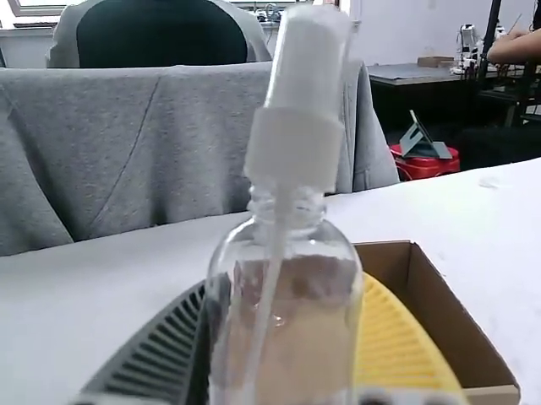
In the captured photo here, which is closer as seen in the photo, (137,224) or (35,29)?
(137,224)

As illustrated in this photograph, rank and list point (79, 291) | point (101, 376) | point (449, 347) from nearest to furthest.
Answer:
point (101, 376) → point (449, 347) → point (79, 291)

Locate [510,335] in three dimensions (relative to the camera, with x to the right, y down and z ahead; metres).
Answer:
(0.188, 0.103, 0.300)

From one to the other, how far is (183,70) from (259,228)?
37.1 cm

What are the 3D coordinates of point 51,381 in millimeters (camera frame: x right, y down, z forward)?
(-160, 130, 277)

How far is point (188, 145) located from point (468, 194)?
393 mm

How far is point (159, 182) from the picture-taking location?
45.6 centimetres

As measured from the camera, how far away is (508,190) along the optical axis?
1.812 ft

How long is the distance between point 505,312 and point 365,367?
0.300 metres

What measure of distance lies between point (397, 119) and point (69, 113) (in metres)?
1.766

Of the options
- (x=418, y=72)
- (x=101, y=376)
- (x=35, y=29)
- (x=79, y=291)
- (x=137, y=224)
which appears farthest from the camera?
(x=418, y=72)

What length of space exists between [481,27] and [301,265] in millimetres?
2762

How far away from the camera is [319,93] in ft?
0.278

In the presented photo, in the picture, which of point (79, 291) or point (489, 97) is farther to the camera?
point (489, 97)

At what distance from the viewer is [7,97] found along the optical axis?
0.387m

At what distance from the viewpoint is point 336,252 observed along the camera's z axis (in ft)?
0.319

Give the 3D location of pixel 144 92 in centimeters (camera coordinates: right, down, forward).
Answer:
(-13.5, -11.9, 40.7)

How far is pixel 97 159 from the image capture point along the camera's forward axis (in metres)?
0.426

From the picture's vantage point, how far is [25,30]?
64.05 inches

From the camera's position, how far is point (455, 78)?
1835 mm

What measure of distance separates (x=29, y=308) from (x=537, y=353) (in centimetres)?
42.7

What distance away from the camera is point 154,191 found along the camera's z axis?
0.460 m

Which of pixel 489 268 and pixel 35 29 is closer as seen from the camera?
pixel 489 268
